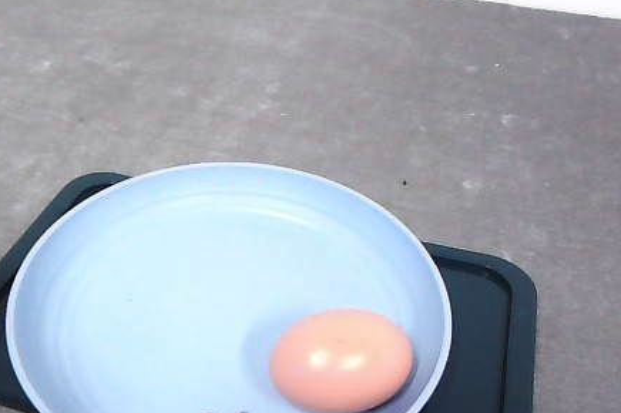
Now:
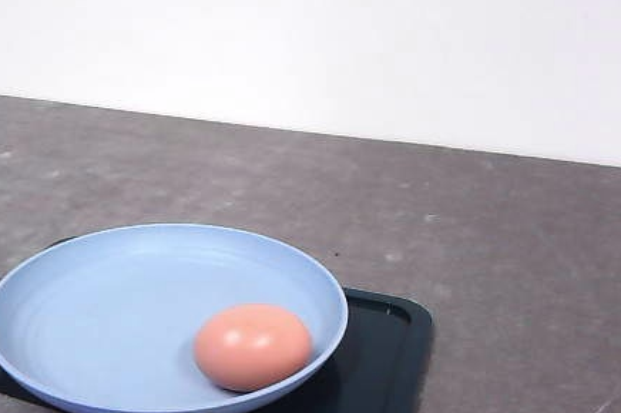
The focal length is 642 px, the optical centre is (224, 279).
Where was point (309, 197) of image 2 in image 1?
[359, 92]
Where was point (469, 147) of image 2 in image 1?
[539, 5]
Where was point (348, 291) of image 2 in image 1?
[432, 249]
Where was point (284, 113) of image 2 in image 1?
out of view
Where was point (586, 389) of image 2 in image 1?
out of view
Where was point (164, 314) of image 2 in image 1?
[216, 292]
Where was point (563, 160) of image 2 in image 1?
out of view
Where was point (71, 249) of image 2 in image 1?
[95, 209]
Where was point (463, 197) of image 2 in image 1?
[542, 85]
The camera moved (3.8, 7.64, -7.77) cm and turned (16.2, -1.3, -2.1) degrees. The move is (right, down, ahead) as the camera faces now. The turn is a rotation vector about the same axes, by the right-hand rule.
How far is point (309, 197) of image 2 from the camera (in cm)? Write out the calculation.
Same point in image 1: (359, 92)
Lens distortion: small
Corrected for the turn = (359, 92) rotated by (-16.2, 1.3, 2.1) degrees = (372, 283)
Parallax in y = 283 - 197 = 86 px
Pixels from centre = 283 - 279 = 4 px
Depth = (focal length * move down - pixels from centre * move ahead) / parallax = (642 * 7.64 - 4 * (-7.77)) / 86 = (4904.88 - (-31.08)) / 86 = 4935.96 / 86 = 57.4 cm
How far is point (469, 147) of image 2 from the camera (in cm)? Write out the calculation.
Same point in image 1: (539, 5)
Lens distortion: small
Corrected for the turn = (539, 5) rotated by (-16.2, 1.3, 2.1) degrees = (540, 210)
Parallax in x = 540 - 469 = 71 px
Pixels from centre = 540 - 224 = 316 px
Depth = (focal length * move right - pixels from centre * move ahead) / parallax = (642 * 3.8 - 316 * (-7.77)) / 71 = (2439.6 - (-2455.32)) / 71 = 4894.92 / 71 = 68.9 cm
